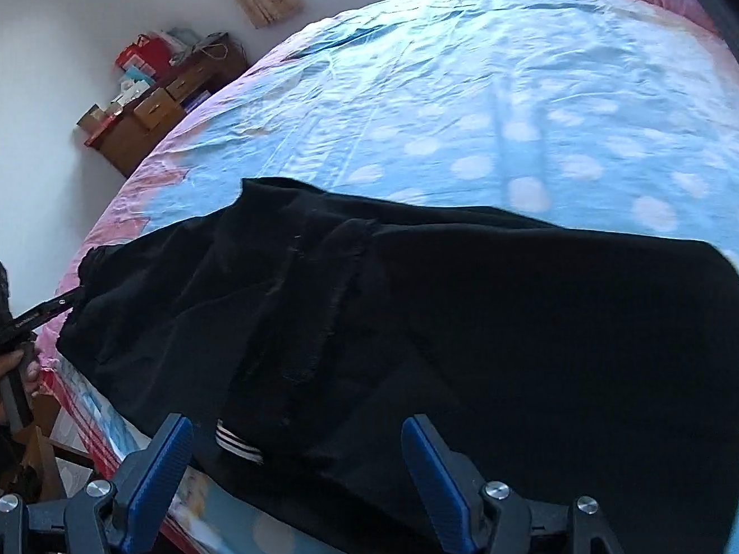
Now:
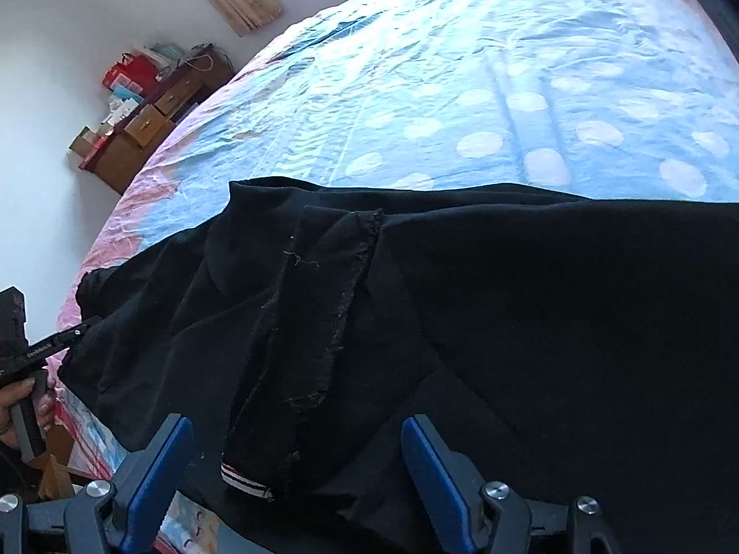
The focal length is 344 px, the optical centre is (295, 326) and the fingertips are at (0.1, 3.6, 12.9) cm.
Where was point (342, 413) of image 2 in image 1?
[329, 390]
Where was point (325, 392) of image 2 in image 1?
[315, 369]
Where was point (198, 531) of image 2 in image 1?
[188, 495]
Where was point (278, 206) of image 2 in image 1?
[286, 205]
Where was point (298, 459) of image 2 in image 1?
[288, 425]
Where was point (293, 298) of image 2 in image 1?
[294, 289]
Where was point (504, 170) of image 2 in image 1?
[490, 193]
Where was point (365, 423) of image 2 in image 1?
[350, 397]
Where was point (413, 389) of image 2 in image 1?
[392, 375]
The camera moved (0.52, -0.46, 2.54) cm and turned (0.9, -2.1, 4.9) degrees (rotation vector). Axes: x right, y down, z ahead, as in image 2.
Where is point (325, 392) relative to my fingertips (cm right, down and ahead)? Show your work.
Same point in image 1: (315, 369)
Lens distortion: small
With the camera's turn undone = (315, 369) rotated by (-0.9, 2.1, -4.9) degrees = (332, 372)
Disparity in y = 372 − 392 = -20 px
Pixels from centre = 372 − 326 = 46 px
Depth = (focal length × move down − pixels from centre × move ahead) / disparity = (344 × (-0.46) − 46 × 2.54) / (-20) = (-158.24 − 116.84) / (-20) = -275.08 / (-20) = 13.8 cm
Right of the camera = (x − centre x) × depth / focal length = (325 − 295) × 13.8 / 344 = 1.2 cm
Down from the camera = (y − centre y) × depth / focal length = (392 − 326) × 13.8 / 344 = 2.6 cm
Offset = (right, down, depth) − fingertips = (1.2, 2.6, 13.8) − (0.1, 3.6, 12.9) = (1.1, -1.0, 0.9) cm
Between the fingers? maybe
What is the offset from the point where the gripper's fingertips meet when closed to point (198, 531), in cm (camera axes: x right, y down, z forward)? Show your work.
Same point in image 1: (188, 495)
Lens distortion: too large to triangulate
Depth by eye ≈ 18.1 cm
Right of the camera ≈ -6.0 cm
Down from the camera ≈ 12.7 cm
Offset = (right, down, depth) − fingertips = (-6.0, 12.7, 18.1) − (0.1, 3.6, 12.9) = (-6.1, 9.1, 5.2) cm
Between the fingers? no
